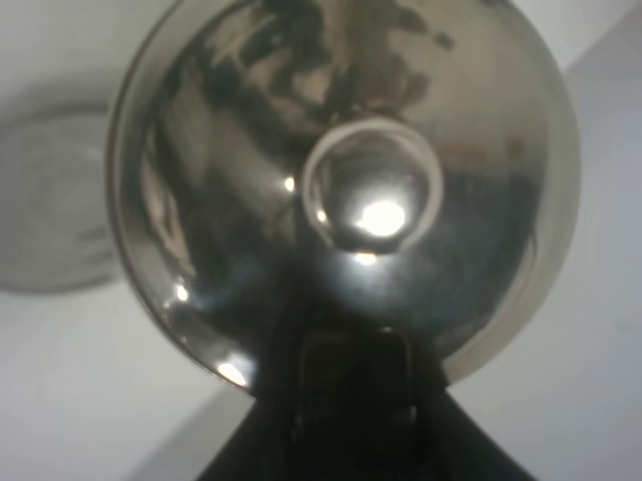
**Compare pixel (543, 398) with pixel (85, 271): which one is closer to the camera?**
I'd say pixel (85, 271).

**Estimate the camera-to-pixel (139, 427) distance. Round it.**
It's roughly 42 centimetres from the lens.

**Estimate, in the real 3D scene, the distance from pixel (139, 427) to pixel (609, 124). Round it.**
I get 35 centimetres.

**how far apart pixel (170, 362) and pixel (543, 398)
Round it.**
It comes to 22 centimetres.

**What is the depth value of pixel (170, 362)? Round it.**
That's 37 centimetres.

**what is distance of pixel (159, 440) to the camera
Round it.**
About 44 centimetres from the camera.

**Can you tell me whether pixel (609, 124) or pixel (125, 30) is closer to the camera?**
Going with pixel (125, 30).

